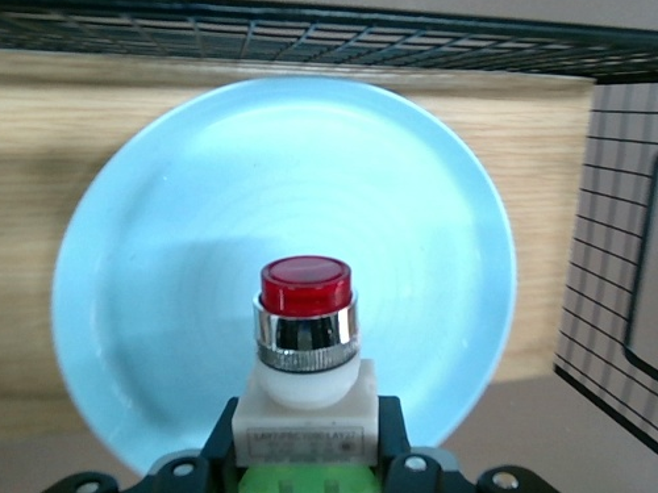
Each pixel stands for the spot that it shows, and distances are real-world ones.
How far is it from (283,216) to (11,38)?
4.25 inches

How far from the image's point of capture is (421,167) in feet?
0.708

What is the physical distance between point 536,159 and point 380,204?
80 mm

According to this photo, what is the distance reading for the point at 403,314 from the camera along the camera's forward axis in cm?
23.5

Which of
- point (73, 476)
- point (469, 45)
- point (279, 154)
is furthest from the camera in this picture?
point (279, 154)

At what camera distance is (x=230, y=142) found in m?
0.197

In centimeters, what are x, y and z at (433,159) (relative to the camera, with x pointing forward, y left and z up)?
(21.4, -4.4, 3.7)

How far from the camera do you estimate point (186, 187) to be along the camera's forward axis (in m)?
0.199

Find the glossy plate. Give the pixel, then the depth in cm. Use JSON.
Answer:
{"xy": [159, 308], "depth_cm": 20.9}

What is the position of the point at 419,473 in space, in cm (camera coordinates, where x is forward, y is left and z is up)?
(11.4, -2.0, -5.1)

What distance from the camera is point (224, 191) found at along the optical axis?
0.203m

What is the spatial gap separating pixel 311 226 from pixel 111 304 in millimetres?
84

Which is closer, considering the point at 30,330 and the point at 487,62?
the point at 487,62

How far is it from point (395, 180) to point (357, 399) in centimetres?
10.6

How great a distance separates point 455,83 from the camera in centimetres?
21.6

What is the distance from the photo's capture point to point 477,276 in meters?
0.233

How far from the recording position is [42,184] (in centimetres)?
19.1

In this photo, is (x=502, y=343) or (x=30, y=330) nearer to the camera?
(x=30, y=330)
